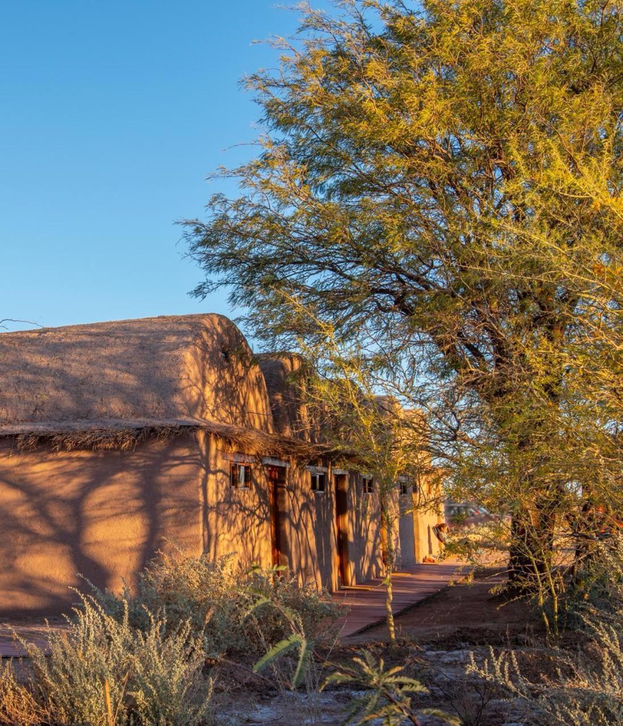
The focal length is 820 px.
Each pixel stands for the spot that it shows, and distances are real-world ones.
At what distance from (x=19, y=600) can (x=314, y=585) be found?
434 centimetres

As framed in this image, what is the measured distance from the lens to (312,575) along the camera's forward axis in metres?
14.1

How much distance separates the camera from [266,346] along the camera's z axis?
1200 centimetres

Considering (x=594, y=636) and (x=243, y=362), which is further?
(x=243, y=362)

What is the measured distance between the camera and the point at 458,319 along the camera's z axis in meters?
10.2

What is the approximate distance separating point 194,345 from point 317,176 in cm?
304

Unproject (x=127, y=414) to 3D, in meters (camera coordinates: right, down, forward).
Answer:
(-2.47, 0.70, 10.97)

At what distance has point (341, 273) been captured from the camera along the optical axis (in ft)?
38.3

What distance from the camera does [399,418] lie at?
30.0 ft

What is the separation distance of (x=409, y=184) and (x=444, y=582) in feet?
29.9

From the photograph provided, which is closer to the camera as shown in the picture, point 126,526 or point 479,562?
point 479,562

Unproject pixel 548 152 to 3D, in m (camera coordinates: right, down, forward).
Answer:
(2.66, -2.35, 9.13)

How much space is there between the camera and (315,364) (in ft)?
30.8

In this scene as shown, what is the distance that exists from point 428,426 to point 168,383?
3.62 metres

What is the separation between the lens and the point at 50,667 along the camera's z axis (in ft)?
18.1

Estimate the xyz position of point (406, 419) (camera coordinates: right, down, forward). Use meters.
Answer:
(1.10, 0.65, 9.40)

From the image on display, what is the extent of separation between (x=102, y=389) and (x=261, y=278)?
2.78 metres

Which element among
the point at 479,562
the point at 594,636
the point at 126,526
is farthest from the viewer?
the point at 126,526

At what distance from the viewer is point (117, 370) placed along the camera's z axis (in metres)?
11.4

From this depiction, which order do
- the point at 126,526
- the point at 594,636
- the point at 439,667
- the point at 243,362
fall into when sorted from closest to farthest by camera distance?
the point at 594,636
the point at 439,667
the point at 126,526
the point at 243,362

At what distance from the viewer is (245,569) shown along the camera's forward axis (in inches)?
347

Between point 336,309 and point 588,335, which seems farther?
point 336,309

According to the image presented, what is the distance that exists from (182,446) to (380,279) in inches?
140
